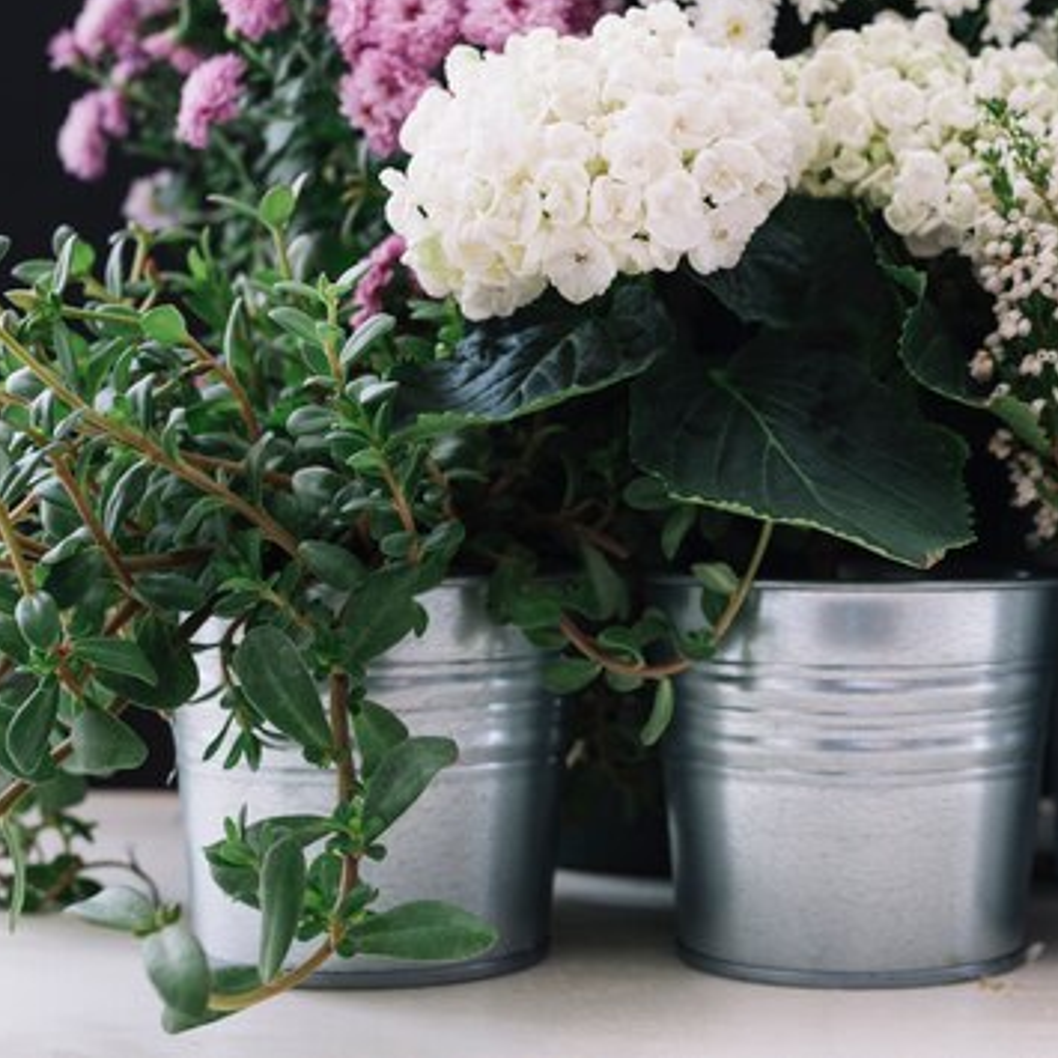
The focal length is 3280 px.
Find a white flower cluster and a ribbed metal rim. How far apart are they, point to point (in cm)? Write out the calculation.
White flower cluster: pixel (591, 162), depth ≈ 105.1 cm
Ribbed metal rim: pixel (892, 585), depth ≈ 107.4 cm
Gap in the image plane ≈ 16.8 cm
Depth gap = 107.4 - 105.1 = 2.3 cm
Total distance = sqrt(gap in the image plane^2 + depth gap^2) = sqrt(16.8^2 + 2.3^2) = 17.0 cm
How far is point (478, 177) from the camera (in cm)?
104.3
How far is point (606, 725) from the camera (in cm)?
120.6
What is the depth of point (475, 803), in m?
1.091
